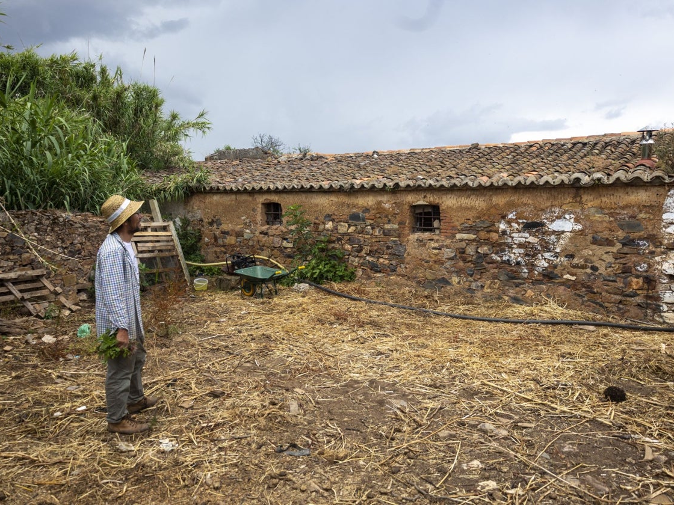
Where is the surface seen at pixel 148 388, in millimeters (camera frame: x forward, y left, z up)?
(4589, 1950, -1413)

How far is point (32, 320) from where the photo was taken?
6838mm

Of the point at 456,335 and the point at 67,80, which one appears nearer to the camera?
the point at 456,335

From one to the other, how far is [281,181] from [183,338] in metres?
5.59

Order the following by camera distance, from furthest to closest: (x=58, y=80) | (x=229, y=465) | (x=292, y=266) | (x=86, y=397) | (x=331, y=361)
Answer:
(x=58, y=80) > (x=292, y=266) > (x=331, y=361) > (x=86, y=397) > (x=229, y=465)

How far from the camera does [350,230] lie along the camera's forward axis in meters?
9.83

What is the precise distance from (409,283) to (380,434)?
18.1 ft

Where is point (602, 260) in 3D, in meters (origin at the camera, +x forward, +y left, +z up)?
(7.19, -4.34, -0.12)

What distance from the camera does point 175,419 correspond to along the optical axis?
13.1 feet

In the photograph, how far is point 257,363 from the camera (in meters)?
5.47

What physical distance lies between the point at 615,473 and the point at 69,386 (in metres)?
5.12

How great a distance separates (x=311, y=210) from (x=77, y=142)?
16.0 feet

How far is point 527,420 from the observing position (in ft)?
13.2

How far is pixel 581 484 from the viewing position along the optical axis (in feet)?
10.2

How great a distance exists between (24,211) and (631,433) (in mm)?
8883

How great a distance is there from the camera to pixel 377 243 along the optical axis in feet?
31.2

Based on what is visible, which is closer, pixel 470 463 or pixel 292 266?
pixel 470 463

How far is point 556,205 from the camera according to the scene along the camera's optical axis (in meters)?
7.48

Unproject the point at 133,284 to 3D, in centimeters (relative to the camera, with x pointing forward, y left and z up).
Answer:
(370, 170, -27)

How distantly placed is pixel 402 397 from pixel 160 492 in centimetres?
243

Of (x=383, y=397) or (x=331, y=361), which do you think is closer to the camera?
(x=383, y=397)

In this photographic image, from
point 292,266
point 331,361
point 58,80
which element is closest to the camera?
point 331,361

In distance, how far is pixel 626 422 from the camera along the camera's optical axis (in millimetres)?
3980
